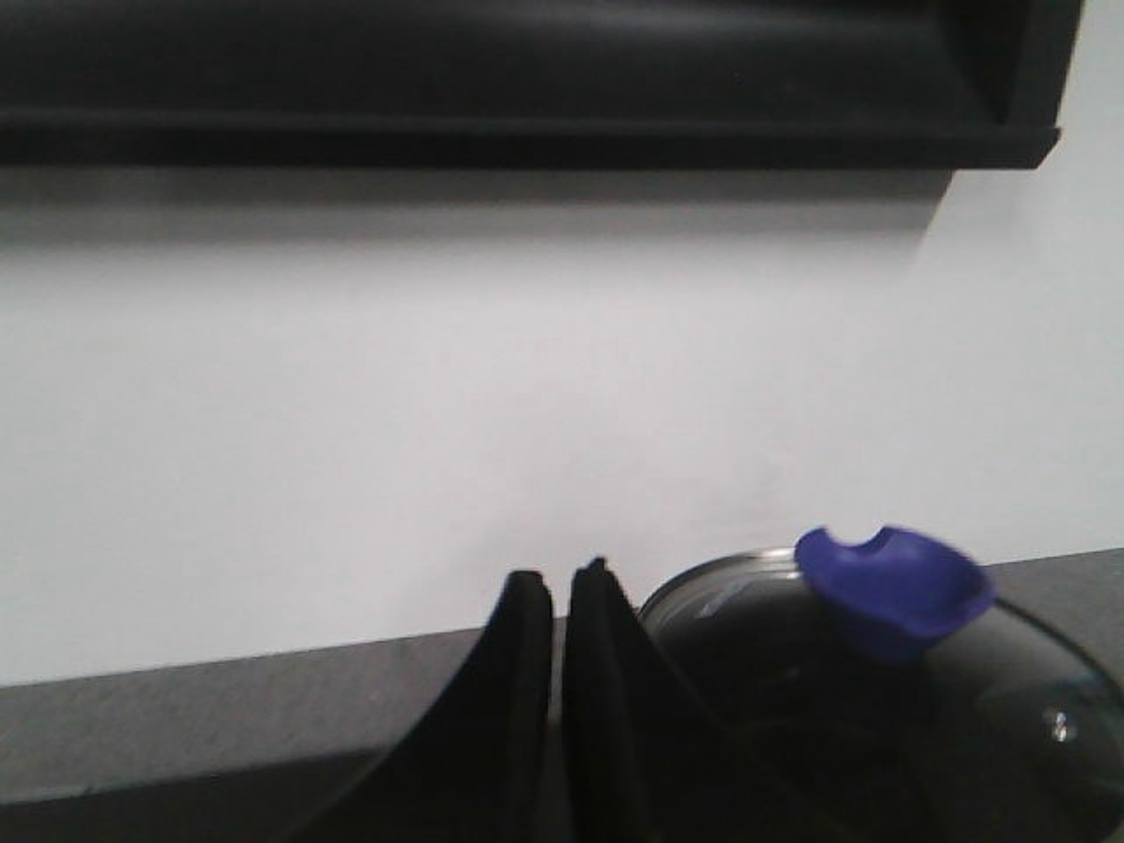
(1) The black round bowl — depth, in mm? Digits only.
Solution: 276
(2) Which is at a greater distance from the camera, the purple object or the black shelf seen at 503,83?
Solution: black shelf
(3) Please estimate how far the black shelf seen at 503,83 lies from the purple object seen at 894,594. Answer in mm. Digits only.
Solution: 272
